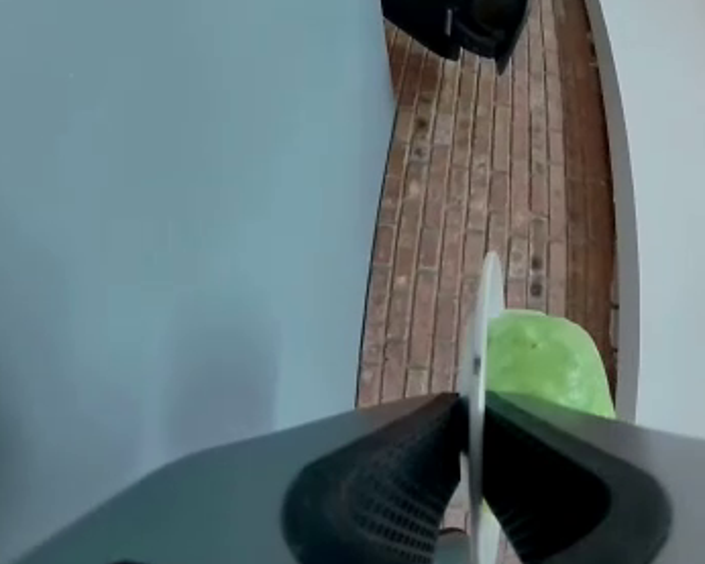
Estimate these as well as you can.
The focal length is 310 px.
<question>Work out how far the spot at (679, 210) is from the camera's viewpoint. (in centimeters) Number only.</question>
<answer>47.0</answer>
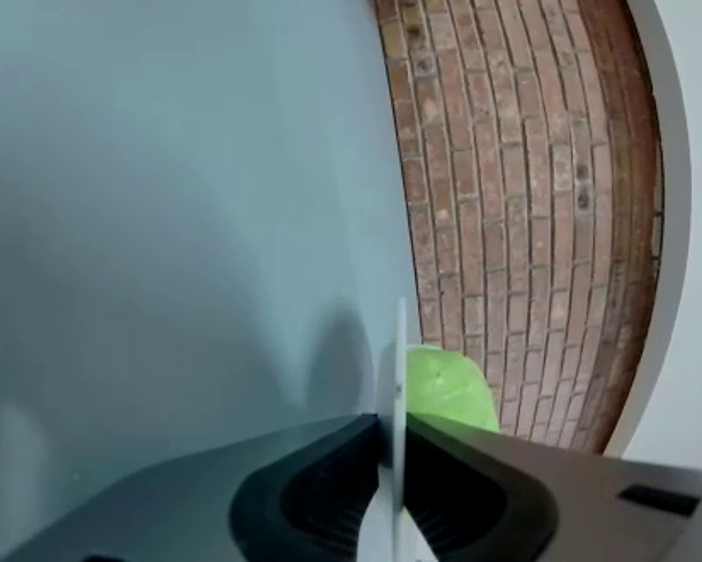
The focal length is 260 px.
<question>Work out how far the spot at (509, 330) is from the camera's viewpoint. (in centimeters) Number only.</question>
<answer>58.5</answer>
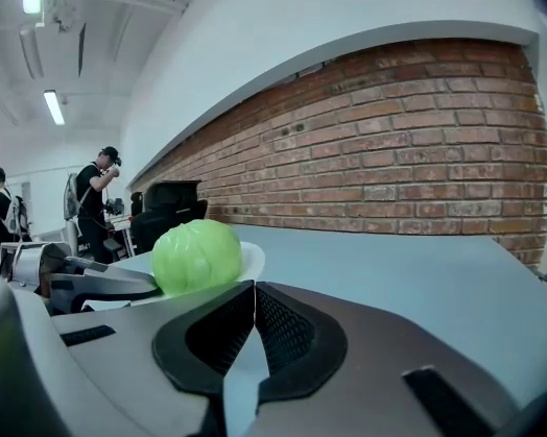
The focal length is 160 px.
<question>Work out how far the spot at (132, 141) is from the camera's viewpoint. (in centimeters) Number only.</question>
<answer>173.2</answer>
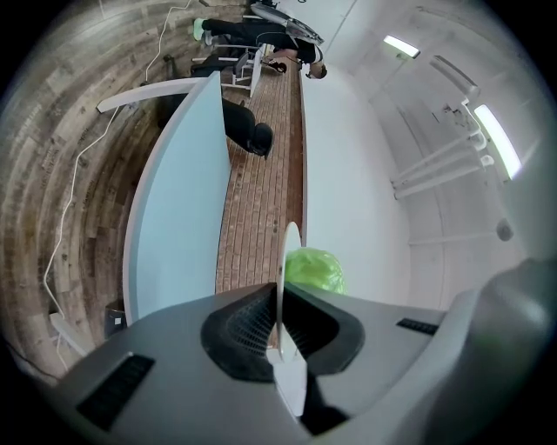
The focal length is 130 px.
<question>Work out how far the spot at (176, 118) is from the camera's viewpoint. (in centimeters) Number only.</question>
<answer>24.0</answer>
